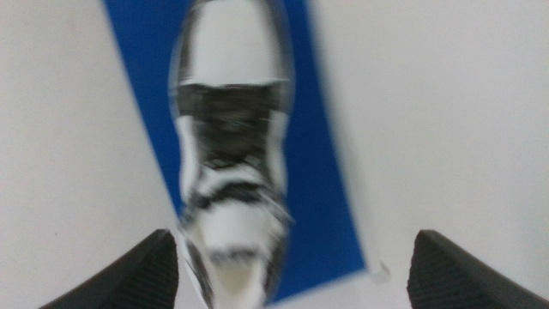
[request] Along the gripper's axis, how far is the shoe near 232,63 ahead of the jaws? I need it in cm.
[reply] 7.7cm.
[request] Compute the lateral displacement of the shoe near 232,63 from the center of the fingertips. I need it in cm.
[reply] 2.6cm left.
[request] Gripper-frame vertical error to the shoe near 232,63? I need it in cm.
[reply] 4.8cm up.
